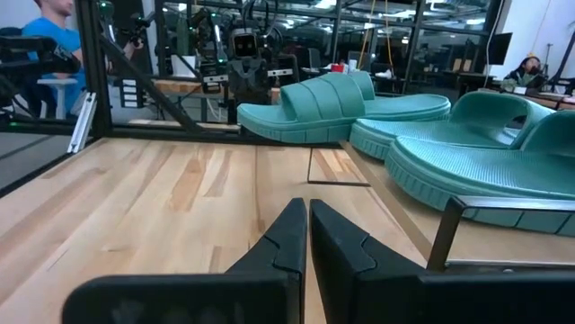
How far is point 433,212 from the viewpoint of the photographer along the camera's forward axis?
7.29 inches

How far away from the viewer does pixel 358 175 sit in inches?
24.15

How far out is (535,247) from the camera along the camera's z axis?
0.161m

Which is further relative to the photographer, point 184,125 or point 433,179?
point 184,125

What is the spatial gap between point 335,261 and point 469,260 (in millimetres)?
111

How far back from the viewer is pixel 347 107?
31.0cm

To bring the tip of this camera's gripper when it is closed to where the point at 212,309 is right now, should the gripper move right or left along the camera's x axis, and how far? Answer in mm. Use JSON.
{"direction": "left", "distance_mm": 20}

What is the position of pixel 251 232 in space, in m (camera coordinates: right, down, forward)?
(-0.048, 0.099, 0.399)

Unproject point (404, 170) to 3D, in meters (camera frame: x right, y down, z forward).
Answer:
(0.079, 0.007, 0.195)

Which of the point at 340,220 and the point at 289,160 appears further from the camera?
the point at 289,160

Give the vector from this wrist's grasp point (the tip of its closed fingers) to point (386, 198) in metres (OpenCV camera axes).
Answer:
(0.063, 0.009, 0.103)

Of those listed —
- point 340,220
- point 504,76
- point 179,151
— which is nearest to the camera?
point 340,220

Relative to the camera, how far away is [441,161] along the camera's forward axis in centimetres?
19.1

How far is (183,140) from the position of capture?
728mm

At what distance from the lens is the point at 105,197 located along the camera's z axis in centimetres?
44.8

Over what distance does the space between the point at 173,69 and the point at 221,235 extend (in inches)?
68.94

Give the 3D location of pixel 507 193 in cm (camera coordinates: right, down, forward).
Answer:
(12.6, 1.9, 16.6)

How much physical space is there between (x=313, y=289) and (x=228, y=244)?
0.122 m

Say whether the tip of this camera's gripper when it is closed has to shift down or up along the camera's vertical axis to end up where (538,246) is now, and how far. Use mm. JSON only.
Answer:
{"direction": "down", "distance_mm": 30}

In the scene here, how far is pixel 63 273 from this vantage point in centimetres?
30.2

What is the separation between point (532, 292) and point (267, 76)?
0.538m

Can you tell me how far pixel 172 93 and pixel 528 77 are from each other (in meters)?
3.537

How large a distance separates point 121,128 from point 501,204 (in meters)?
0.789

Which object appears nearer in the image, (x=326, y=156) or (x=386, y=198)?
(x=386, y=198)

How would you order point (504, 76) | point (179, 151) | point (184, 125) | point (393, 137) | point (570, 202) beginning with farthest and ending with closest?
point (504, 76), point (184, 125), point (179, 151), point (393, 137), point (570, 202)

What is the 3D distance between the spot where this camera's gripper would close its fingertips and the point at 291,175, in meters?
0.483

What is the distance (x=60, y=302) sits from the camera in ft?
0.882
